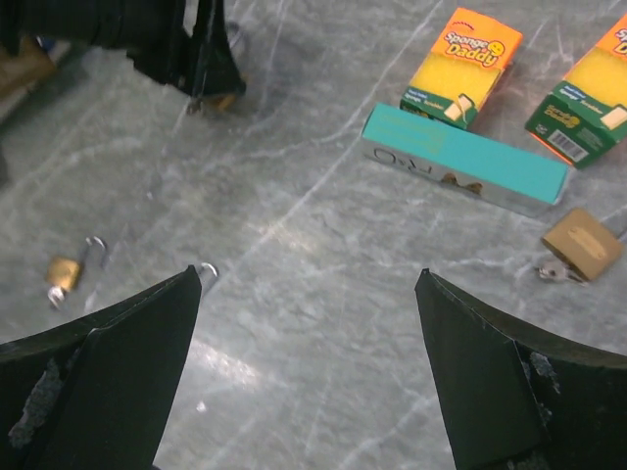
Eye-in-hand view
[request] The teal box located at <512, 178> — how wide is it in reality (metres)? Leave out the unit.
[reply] 0.052
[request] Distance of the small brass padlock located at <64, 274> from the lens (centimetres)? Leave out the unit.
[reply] 43.7
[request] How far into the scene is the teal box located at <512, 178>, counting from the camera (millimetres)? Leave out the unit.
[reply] 346
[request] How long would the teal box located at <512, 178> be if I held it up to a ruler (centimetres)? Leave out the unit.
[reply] 18.8
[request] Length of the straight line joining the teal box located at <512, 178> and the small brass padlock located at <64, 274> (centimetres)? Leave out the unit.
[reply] 48.6
